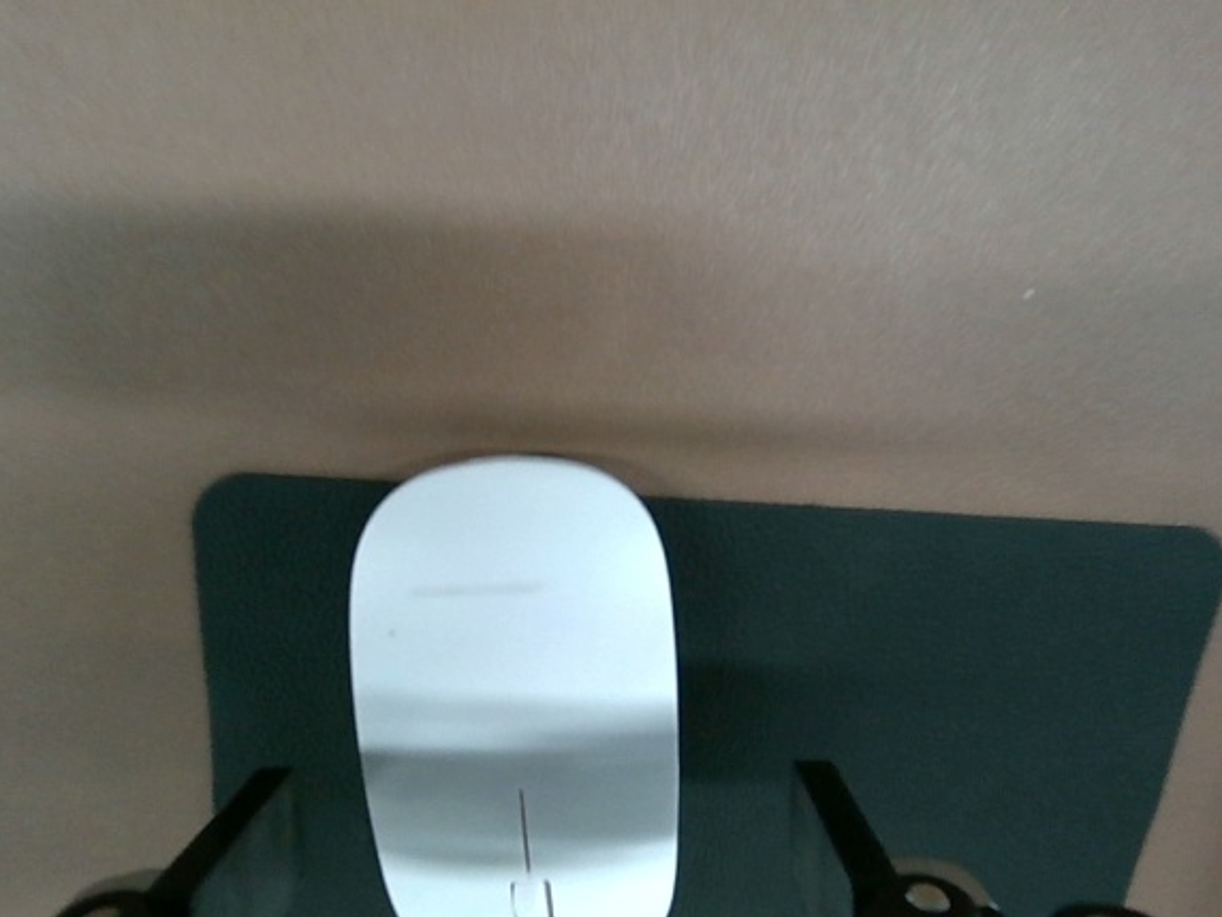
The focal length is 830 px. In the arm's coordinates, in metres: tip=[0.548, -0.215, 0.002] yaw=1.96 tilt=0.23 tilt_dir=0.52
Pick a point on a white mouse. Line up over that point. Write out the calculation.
White mouse: at (518, 691)
Going straight down, the gripper lands at: (550, 779)
Error right in the image ≈ -0.006 m
Error up in the image ≈ 0.023 m
Image right, in the arm's axes = (cos(yaw), sin(yaw)) = (cos(1.96), sin(1.96)) = (-0.379, 0.925)
Image up, in the arm's axes = (-sin(yaw), cos(yaw)) = (-0.925, -0.379)
Move = error right * image right + error up * image up = -0.006 * (-0.379, 0.925) + 0.023 * (-0.925, -0.379) = (-0.019, -0.014) m
New position = tip + move = (0.548, -0.215) + (-0.019, -0.014) = (0.529, -0.229) m
Distance to move = sqrt((-0.019)^2 + (-0.014)^2) = 0.024 m
Already lined up (within 0.02 m)? 0.024 >= 0.02, so no
